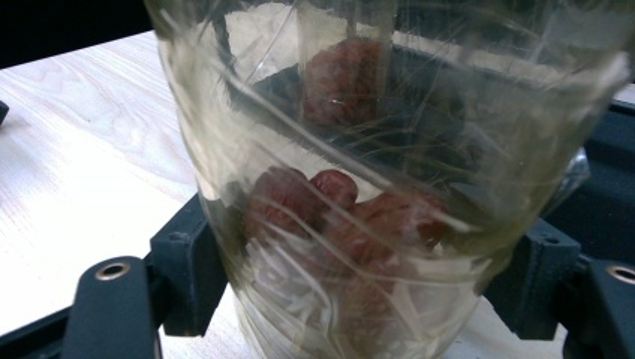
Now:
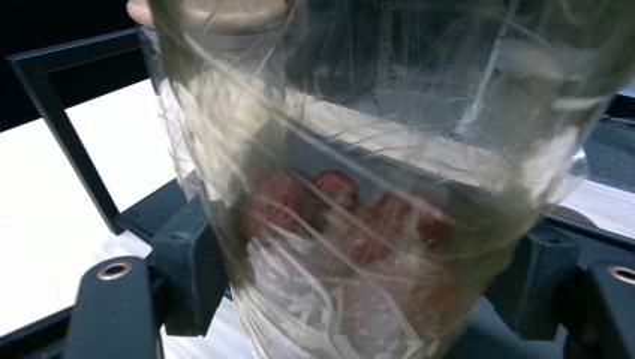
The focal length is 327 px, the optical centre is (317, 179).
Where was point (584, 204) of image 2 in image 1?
out of view
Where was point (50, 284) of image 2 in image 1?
[163, 143]
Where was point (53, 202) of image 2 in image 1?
[154, 90]
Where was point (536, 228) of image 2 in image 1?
on the gripper
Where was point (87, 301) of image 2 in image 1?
on the gripper
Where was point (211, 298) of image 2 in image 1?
on the gripper
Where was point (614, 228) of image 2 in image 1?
out of view
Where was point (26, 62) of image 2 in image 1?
out of view
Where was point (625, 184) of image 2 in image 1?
out of view
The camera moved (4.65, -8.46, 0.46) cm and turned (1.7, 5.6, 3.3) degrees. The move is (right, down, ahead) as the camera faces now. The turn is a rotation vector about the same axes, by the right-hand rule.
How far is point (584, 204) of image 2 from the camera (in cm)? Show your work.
Match in image 1: out of view, so can't triangulate
Depth by eye ≈ 30.1 cm
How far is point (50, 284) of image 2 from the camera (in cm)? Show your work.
Match in image 1: (163, 143)
Lens distortion: small
Corrected for the turn = (163, 143) rotated by (-1.7, -5.6, -3.3) degrees = (121, 161)
Shift in y = 161 - 284 = -123 px
Pixels from centre = 161 - 179 = -18 px
Depth = (focal length × move down - pixels from centre × move ahead) / shift = (327 × (-8.46) - (-18) × 0.46) / (-123) = (-2766.42 - (-8.28)) / (-123) = -2758.14 / (-123) = 22.4 cm
